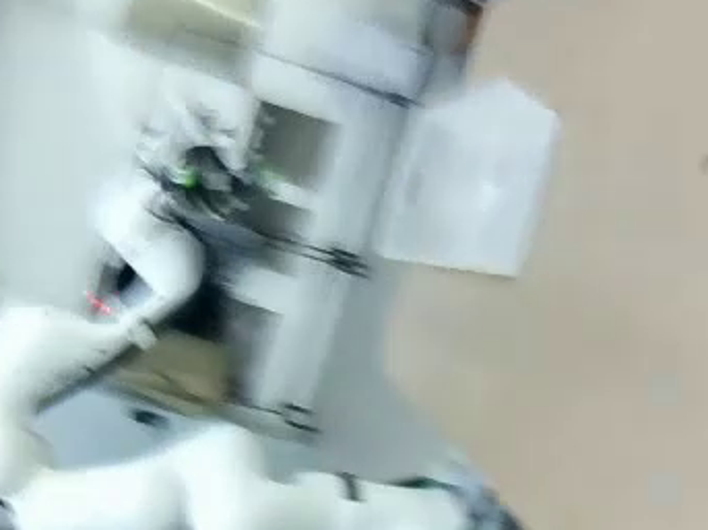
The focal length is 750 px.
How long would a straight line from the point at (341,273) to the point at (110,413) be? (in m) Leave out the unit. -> 1.50
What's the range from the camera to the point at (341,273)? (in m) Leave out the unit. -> 4.23
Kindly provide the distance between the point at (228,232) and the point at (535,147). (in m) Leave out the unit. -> 3.17
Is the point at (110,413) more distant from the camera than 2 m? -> Yes.
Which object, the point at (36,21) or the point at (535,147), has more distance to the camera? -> point at (36,21)
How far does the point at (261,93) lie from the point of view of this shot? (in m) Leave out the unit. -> 3.99
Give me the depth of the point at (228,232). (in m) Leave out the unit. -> 3.88
